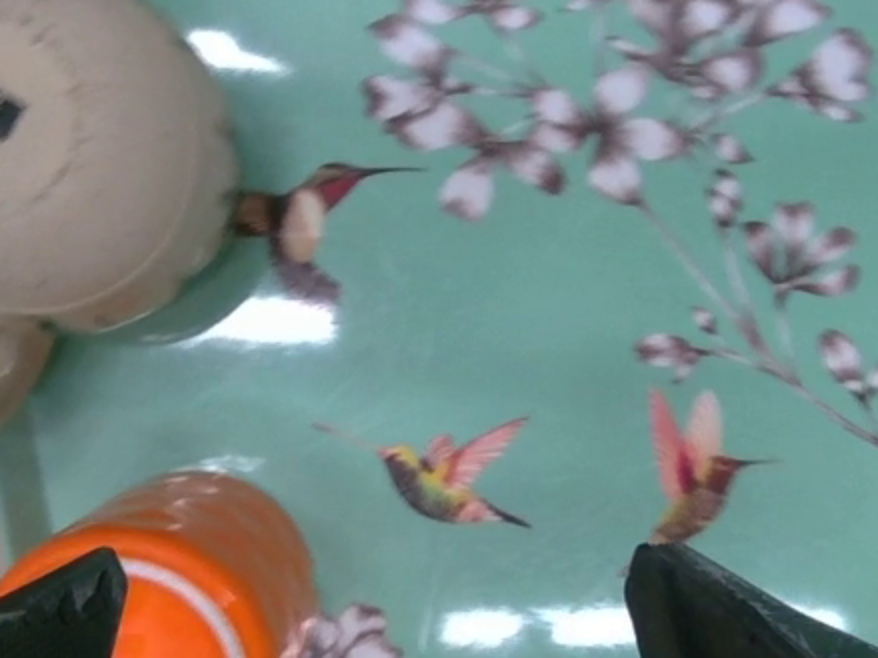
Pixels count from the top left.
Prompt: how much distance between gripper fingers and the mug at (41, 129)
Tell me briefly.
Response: About 14.1 cm.

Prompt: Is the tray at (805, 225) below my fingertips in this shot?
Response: No.

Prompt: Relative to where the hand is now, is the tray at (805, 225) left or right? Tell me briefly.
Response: Hmm, right.

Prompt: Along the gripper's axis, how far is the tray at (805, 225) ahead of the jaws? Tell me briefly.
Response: 17.5 cm ahead.

